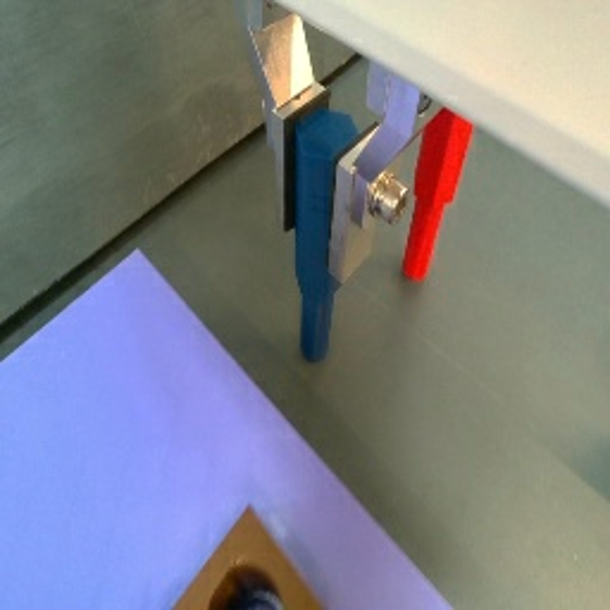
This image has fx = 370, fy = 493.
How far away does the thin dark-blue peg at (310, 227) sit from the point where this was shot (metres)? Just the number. 0.144
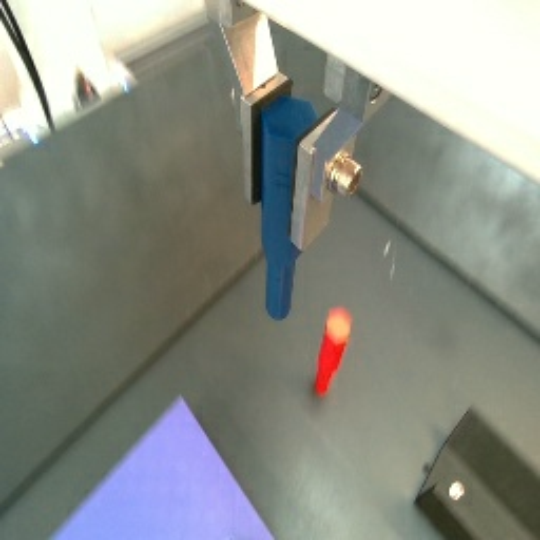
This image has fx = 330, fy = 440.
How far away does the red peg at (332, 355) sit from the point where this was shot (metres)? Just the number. 0.302
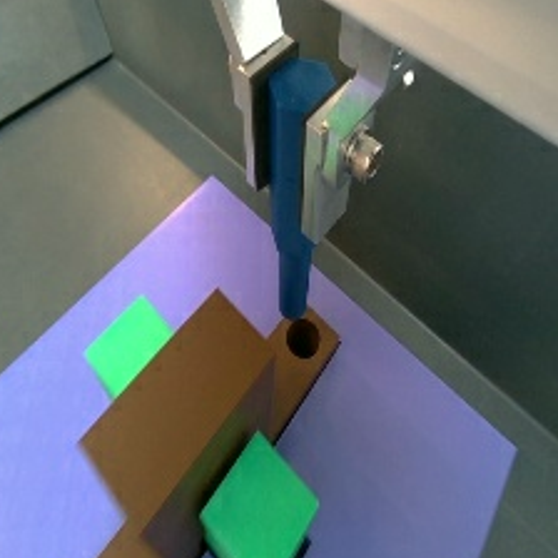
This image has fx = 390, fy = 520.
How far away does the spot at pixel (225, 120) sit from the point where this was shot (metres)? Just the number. 0.358
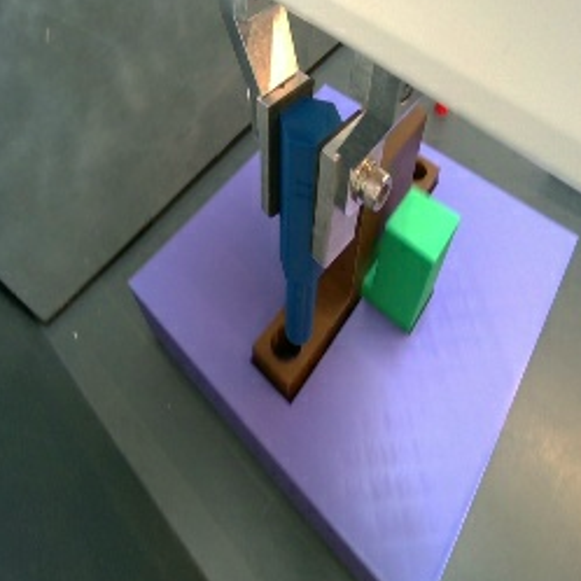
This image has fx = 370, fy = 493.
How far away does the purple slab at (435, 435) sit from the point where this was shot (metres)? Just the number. 0.205
